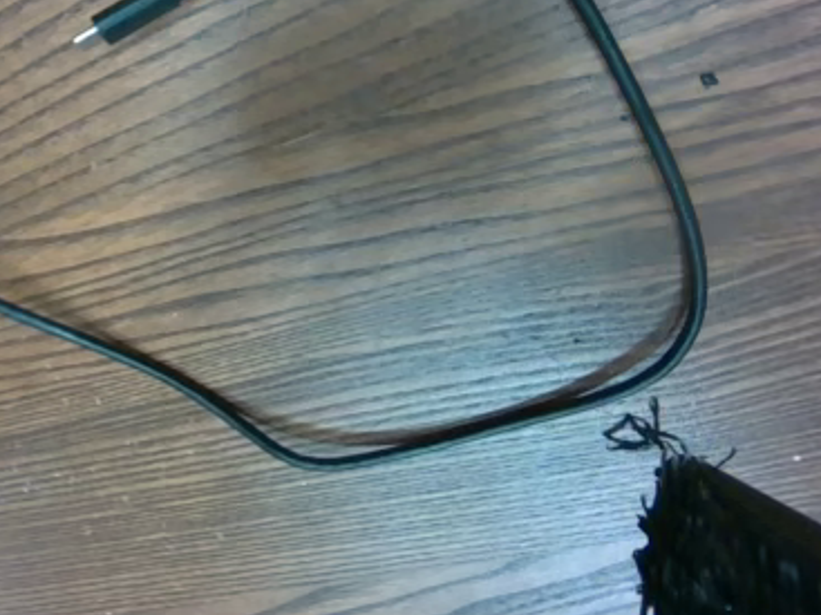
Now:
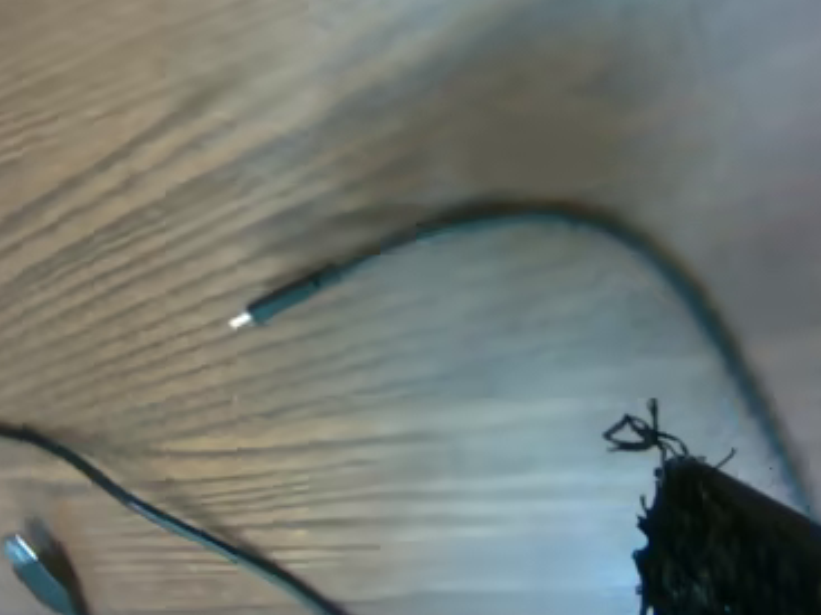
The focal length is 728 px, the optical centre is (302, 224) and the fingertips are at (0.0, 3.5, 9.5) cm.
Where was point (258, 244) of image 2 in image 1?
out of view
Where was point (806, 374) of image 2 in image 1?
[675, 62]
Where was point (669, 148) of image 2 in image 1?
out of view
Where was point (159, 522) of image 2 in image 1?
[26, 321]
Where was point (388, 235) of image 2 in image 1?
out of view
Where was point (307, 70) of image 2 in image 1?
out of view
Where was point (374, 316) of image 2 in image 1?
[244, 45]
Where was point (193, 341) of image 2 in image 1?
[41, 102]
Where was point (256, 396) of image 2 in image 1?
[116, 161]
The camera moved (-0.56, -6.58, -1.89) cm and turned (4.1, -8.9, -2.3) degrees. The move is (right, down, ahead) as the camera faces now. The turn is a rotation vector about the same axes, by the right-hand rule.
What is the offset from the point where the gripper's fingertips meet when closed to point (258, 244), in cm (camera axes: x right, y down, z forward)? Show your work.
Same point in image 1: out of view, so can't triangulate
Estimated depth ≈ 24.1 cm
Right of the camera = (x - centre x) * depth / focal length = (258 - 302) * 24.1 / 728 = -1.5 cm
Down from the camera = (y - centre y) * depth / focal length = (244 - 224) * 24.1 / 728 = 0.7 cm
Offset = (right, down, depth) - fingertips = (-1.5, 0.7, 24.1) - (0.0, 3.5, 9.5) = (-1.5, -2.8, 14.6) cm
Between the fingers? no
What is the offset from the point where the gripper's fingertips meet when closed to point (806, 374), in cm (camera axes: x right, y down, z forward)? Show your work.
Same point in image 1: (675, 62)
Lens distortion: small
Without the rotation = (675, 62) rotated by (-4.1, 8.9, 2.3) degrees = (831, 121)
Disparity in y = 121 - 374 = -253 px
Pixels from centre = 121 - 224 = -103 px
Depth = (focal length * move down - pixels from centre * move ahead) / disparity = (728 * (-6.58) - (-103) * (-1.89)) / (-253) = (-4790.24 - 194.67) / (-253) = -4984.91 / (-253) = 19.7 cm
Right of the camera ≈ 13.8 cm
Down from the camera ≈ 4.1 cm
Offset = (right, down, depth) - fingertips = (13.8, 4.1, 19.7) - (0.0, 3.5, 9.5) = (13.8, 0.6, 10.2) cm
Between the fingers? no
